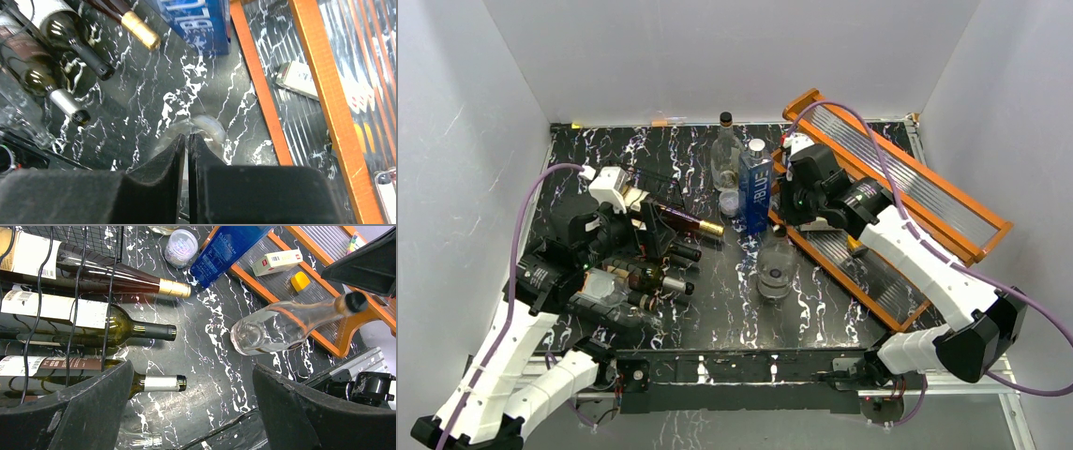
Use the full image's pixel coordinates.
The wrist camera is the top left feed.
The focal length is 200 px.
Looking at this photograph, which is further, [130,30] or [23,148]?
[23,148]

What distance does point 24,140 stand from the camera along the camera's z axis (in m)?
0.447

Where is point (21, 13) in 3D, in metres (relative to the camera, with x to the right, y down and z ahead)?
(-0.285, -0.163, 0.324)

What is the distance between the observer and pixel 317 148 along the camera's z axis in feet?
1.118

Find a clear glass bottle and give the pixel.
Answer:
[210, 128]

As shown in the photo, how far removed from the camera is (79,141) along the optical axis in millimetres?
420

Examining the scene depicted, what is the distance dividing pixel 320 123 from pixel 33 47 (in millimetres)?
503

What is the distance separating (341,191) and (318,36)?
29.4cm

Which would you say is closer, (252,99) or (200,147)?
(200,147)

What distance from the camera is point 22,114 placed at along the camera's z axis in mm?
375

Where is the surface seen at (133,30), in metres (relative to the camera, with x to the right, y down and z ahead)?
(-0.101, -0.131, 0.316)

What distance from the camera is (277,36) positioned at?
33.1cm

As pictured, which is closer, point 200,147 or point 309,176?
point 309,176

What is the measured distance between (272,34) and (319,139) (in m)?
0.192

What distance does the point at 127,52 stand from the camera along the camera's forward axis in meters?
0.378

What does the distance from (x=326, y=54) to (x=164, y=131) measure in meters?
0.285

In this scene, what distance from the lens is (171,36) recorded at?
1.184 ft

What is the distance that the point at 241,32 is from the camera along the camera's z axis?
1.046ft
